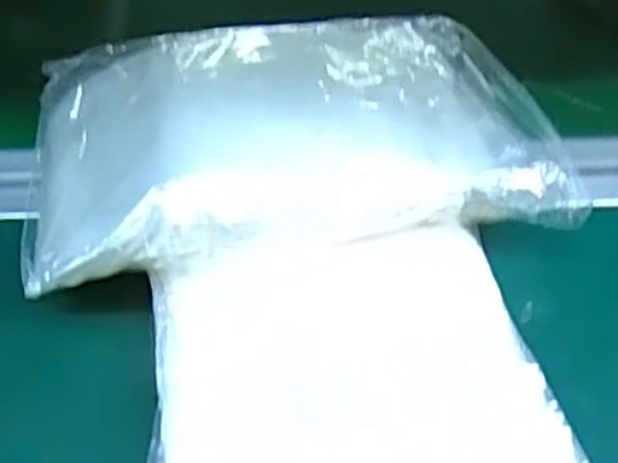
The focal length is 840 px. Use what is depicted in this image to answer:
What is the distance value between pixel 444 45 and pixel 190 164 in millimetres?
121

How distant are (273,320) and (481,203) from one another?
0.278 ft

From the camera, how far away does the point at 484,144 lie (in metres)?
0.31

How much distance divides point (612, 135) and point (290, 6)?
504 millimetres

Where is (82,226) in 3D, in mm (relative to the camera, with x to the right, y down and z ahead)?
(-77, -2, 288)

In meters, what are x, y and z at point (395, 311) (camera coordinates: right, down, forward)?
(0.030, 0.028, 0.295)

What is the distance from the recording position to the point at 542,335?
0.30m

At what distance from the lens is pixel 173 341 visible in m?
0.28

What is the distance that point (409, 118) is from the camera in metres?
0.31

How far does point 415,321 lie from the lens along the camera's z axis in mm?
293

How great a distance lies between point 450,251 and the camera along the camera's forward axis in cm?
30.4

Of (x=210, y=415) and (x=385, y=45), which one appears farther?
(x=385, y=45)

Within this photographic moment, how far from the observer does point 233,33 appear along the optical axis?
1.172 ft

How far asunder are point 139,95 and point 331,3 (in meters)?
0.54

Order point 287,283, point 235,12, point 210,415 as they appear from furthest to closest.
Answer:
point 235,12
point 287,283
point 210,415

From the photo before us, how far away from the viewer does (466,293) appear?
0.29 meters

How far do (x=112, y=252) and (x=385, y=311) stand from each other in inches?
3.77

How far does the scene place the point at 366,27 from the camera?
0.36 meters

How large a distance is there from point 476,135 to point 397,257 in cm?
5.5

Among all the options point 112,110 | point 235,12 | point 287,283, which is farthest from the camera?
point 235,12

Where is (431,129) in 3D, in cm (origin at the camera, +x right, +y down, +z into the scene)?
(4.5, -3.8, 31.2)

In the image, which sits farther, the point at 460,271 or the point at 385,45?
the point at 385,45

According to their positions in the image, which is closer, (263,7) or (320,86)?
(320,86)
